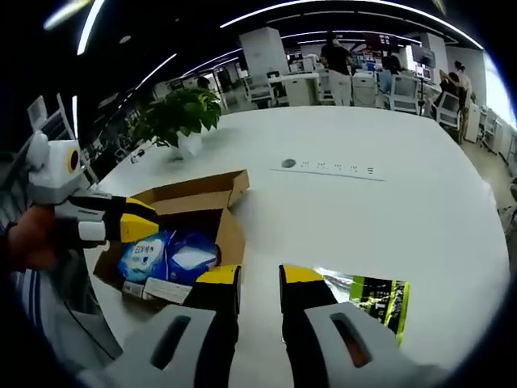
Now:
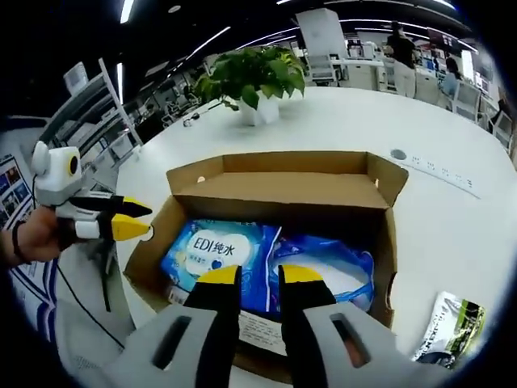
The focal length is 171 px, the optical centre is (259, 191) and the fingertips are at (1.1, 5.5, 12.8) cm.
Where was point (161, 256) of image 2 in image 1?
[117, 261]
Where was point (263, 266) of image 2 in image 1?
[164, 254]
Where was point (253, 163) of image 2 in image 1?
[170, 192]
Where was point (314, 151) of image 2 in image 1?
[205, 177]
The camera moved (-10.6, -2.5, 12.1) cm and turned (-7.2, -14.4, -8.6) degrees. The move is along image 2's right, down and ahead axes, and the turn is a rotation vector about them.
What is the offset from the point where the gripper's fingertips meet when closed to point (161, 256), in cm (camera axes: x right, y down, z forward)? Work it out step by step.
Same point in image 1: (117, 261)
Lens distortion: too large to triangulate
Estimated depth ≈ 21.8 cm
Right of the camera ≈ -15.0 cm
Down from the camera ≈ 10.1 cm
Offset = (right, down, depth) − fingertips = (-15.0, 10.1, 21.8) − (1.1, 5.5, 12.8) = (-16.1, 4.6, 9.0) cm
Between the fingers? no
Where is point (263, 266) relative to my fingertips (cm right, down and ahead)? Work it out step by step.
Same point in image 1: (164, 254)
Lens distortion: too large to triangulate
Estimated depth ≈ 16.1 cm
Right of the camera ≈ 0.4 cm
Down from the camera ≈ 7.6 cm
Offset = (right, down, depth) − fingertips = (0.4, 7.6, 16.1) − (1.1, 5.5, 12.8) = (-0.7, 2.1, 3.3) cm
Between the fingers? no
